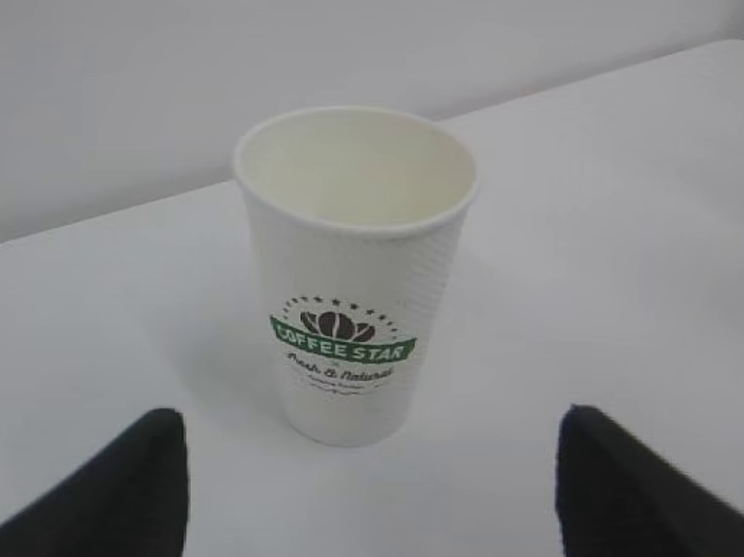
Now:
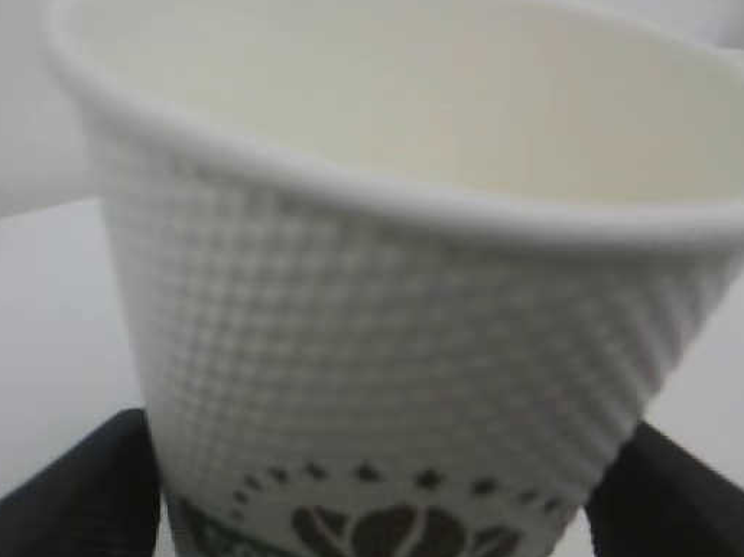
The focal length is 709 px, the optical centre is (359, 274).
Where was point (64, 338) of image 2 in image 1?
[206, 273]
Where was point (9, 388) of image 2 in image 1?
[182, 298]
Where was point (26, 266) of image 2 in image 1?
[182, 233]
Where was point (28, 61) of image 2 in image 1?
[178, 110]
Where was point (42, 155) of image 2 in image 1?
[185, 164]
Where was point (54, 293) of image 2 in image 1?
[198, 249]
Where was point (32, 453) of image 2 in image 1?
[197, 328]
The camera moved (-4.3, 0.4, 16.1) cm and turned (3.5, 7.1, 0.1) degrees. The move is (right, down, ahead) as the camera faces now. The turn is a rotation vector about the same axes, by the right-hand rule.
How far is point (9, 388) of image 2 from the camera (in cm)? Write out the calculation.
Match in image 1: (182, 298)
Lens distortion: small
With the camera's turn undone = (182, 298) rotated by (-3.5, -7.1, -0.1) degrees = (84, 344)
Parallax in x = 84 - 9 = 75 px
Pixels from centre = 84 - 359 = -275 px
Depth = (focal length · move right - pixels from centre · move ahead) / parallax = (709 · (-4.3) - (-275) · 16.1) / 75 = (-3048.7 - (-4427.5)) / 75 = 1378.8 / 75 = 18.4 cm
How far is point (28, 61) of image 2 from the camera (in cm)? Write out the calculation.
Match in image 1: (178, 110)
Lens distortion: small
With the camera's turn undone = (178, 110) rotated by (-3.5, -7.1, -0.1) degrees = (83, 150)
Parallax in y = 150 - 61 = 89 px
Pixels from centre = 150 - 274 = -124 px
Depth = (focal length · move down - pixels from centre · move ahead) / parallax = (709 · 0.4 - (-124) · 16.1) / 89 = (283.6 - (-1996.4)) / 89 = 2280 / 89 = 25.6 cm
